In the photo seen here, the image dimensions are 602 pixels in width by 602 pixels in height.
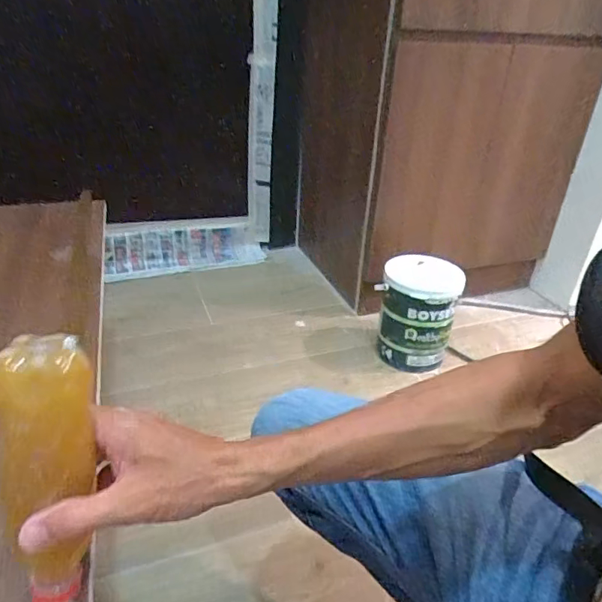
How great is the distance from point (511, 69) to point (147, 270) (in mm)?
1112

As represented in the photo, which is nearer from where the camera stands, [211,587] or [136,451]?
[136,451]

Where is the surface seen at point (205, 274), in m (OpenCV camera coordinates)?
(-0.287, -0.078, 1.474)

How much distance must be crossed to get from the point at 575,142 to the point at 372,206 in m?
0.636

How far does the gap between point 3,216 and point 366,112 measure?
0.797 metres

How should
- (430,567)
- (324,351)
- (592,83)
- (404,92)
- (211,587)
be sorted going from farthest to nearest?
(592,83), (324,351), (404,92), (211,587), (430,567)

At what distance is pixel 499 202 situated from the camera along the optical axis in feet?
4.600

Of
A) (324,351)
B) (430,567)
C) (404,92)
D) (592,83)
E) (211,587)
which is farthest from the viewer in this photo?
(592,83)

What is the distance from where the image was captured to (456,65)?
1.108m

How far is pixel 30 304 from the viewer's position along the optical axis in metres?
1.093

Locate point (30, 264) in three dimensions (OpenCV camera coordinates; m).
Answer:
(-0.577, -0.078, 1.048)

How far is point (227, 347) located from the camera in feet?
3.884

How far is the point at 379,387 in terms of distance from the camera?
1.057 meters

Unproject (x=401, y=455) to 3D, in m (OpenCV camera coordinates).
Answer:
(0.071, 0.110, 0.349)

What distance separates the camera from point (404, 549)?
1.475 feet

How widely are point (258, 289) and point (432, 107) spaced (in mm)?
654

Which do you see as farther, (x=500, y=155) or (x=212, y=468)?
(x=500, y=155)

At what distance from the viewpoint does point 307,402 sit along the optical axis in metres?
0.549

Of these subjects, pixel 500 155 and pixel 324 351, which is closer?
pixel 324 351

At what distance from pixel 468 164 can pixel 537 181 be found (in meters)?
0.250

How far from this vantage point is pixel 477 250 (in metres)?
1.420

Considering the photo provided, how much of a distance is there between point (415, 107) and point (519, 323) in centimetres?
63.1

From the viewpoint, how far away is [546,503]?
43.3cm
